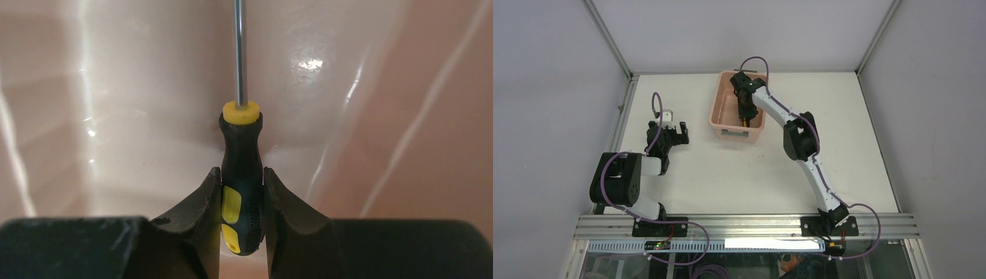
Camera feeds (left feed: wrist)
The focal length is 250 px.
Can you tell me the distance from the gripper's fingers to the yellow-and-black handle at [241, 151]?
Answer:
0.030 meters.
